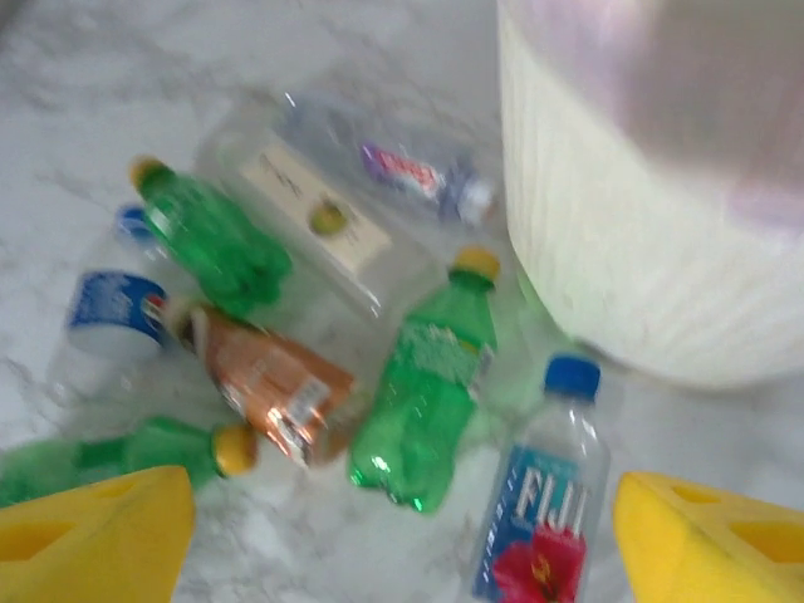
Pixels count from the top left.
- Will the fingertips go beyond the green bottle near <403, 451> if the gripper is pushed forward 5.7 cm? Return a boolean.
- False
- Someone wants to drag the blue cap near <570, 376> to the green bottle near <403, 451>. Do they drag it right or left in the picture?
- Left
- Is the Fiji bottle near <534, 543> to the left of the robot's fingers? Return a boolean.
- False
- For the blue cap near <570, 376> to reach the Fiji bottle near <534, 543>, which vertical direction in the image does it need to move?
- Down
